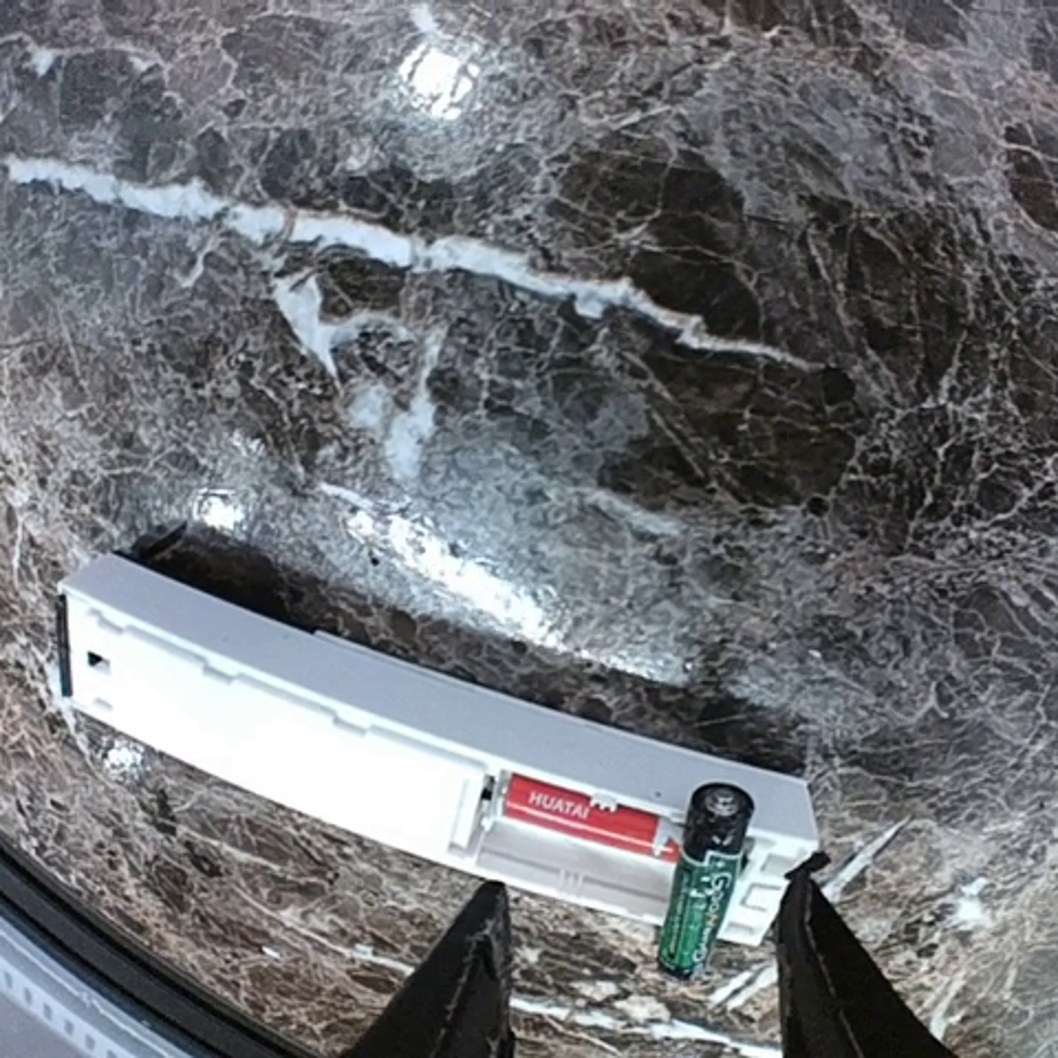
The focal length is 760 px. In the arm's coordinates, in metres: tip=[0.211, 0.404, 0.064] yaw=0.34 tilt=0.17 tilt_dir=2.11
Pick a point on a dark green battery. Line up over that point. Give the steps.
Dark green battery: at (721, 810)
Spot straight below the gripper: (650, 784)
Gap right in the image ~ 0.012 m
Gap up in the image ~ 0.001 m
Image right, in the arm's axes = (cos(yaw), sin(yaw)) = (cos(0.34), sin(0.34)) = (0.943, 0.333)
Image up, in the arm's axes = (-sin(yaw), cos(yaw)) = (-0.333, 0.943)
Move = gap right * image right + gap up * image up = 0.012 * (0.943, 0.333) + 0.001 * (-0.333, 0.943) = (0.011, 0.005) m
Target = tip + move = (0.211, 0.404) + (0.011, 0.005) = (0.222, 0.409) m
Distance to move = sqrt(0.011**2 + 0.005**2) = 0.012 m
Lined up before moving (within 0.02 m)? 0.012 < 0.02, so yes
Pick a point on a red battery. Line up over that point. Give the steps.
Red battery: at (560, 810)
Spot straight below the gripper: (650, 784)
Gap right in the image ~ -0.015 m
Gap up in the image ~ -0.004 m
Image right, in the arm's axes = (cos(yaw), sin(yaw)) = (cos(0.34), sin(0.34)) = (0.943, 0.333)
Image up, in the arm's axes = (-sin(yaw), cos(yaw)) = (-0.333, 0.943)
Move = gap right * image right + gap up * image up = -0.015 * (0.943, 0.333) + (-0.004) * (-0.333, 0.943) = (-0.013, -0.009) m
Target = tip + move = (0.211, 0.404) + (-0.013, -0.009) = (0.198, 0.395) m
Distance to move = sqrt((-0.013)**2 + (-0.009)**2) = 0.016 m
Lined up before moving (within 0.02 m)? 0.016 < 0.02, so yes
